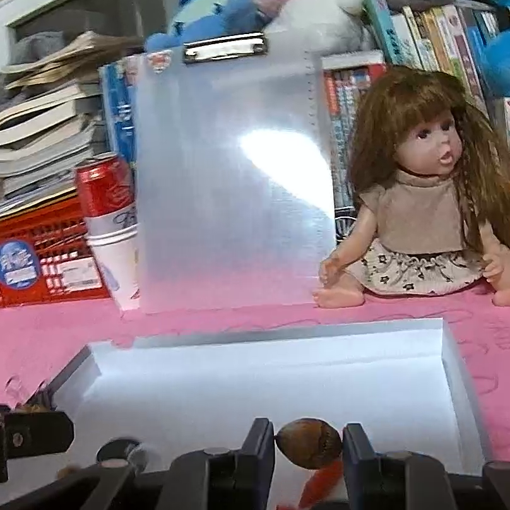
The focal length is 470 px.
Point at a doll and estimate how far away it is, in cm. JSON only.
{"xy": [433, 173], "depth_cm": 41.9}
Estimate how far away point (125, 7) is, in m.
0.65
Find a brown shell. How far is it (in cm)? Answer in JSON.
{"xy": [307, 441], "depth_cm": 14.4}
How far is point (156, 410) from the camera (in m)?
0.33
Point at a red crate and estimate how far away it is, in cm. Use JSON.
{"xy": [51, 230], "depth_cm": 56.9}
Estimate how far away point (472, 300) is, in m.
0.43
